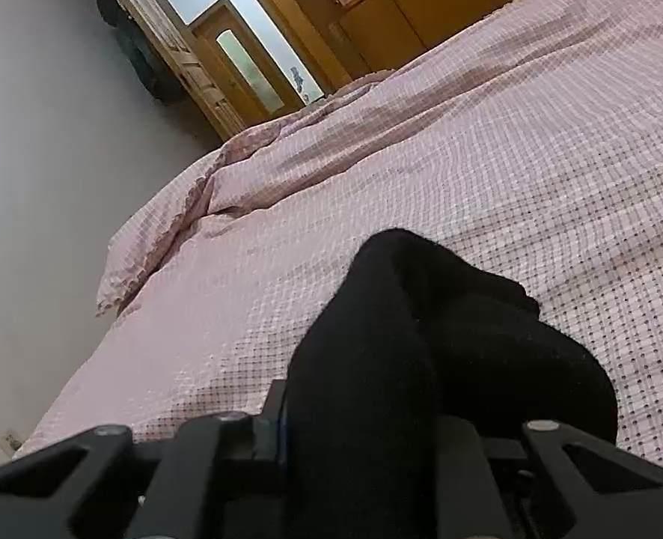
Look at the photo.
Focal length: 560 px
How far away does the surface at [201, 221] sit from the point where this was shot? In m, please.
1.106
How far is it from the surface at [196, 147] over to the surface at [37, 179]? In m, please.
1.293
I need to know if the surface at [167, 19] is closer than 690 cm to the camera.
Yes.
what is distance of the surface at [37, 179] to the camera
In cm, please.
216.4
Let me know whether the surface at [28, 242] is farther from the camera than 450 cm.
No.
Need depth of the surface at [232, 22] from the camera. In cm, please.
349.2
